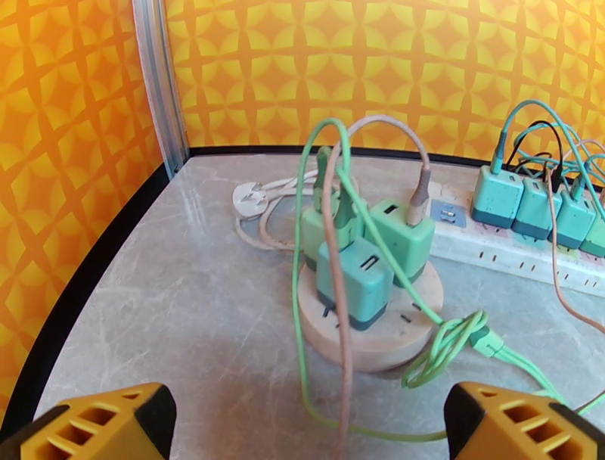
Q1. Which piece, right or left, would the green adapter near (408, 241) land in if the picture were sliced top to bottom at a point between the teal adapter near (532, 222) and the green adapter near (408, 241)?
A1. left

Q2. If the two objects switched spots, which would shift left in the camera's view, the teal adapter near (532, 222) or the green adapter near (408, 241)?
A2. the teal adapter

